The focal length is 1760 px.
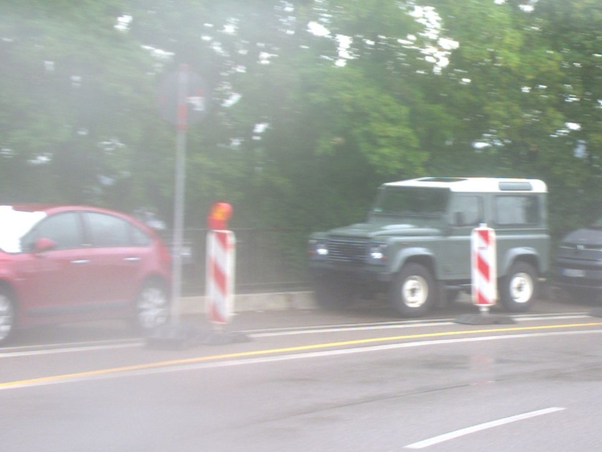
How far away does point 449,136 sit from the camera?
3196 cm

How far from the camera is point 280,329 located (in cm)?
2235

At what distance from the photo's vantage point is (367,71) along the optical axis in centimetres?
2830

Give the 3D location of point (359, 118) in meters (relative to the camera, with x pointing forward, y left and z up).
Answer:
(27.09, -0.90, 1.64)

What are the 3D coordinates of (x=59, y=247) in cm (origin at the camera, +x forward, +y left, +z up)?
(1871, 256, -22)

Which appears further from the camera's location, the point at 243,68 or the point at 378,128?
the point at 243,68

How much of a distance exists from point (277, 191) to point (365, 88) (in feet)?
9.49

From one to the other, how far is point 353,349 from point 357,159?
32.7ft

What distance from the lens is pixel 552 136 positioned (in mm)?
31746

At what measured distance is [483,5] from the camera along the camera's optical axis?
29271 mm

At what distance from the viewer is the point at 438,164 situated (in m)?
28.6

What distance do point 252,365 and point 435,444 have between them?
223 inches

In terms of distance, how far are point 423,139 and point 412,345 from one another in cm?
744

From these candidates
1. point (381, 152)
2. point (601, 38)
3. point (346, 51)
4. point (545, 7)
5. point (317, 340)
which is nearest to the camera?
point (317, 340)

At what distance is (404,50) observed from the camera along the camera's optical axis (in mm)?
30512

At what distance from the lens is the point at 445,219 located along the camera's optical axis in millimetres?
25207

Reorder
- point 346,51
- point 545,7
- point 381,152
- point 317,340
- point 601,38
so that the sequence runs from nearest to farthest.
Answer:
point 317,340 < point 381,152 < point 346,51 < point 601,38 < point 545,7

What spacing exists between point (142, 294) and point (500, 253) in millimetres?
5962

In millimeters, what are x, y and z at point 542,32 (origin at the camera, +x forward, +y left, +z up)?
(29714, -4073, 3243)

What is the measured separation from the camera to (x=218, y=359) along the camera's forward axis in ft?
59.4

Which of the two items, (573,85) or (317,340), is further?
(573,85)

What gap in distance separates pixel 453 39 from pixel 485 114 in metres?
1.55
